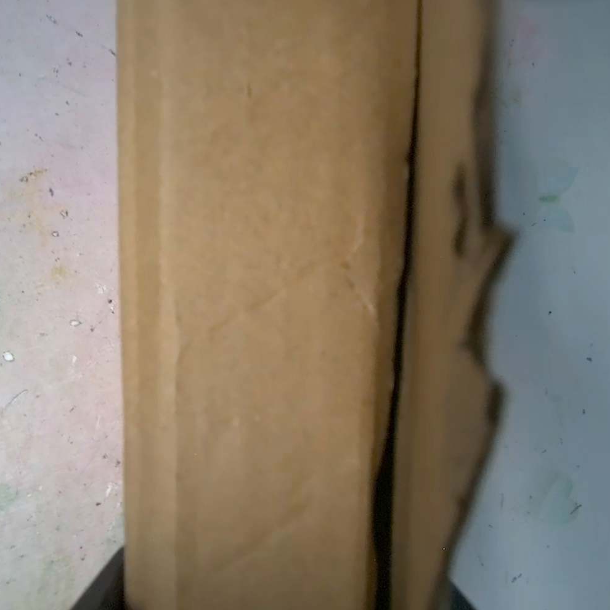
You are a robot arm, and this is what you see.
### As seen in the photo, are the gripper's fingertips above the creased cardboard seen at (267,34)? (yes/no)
No

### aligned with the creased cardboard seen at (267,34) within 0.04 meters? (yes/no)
No

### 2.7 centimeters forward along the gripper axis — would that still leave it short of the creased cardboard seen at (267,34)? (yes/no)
No

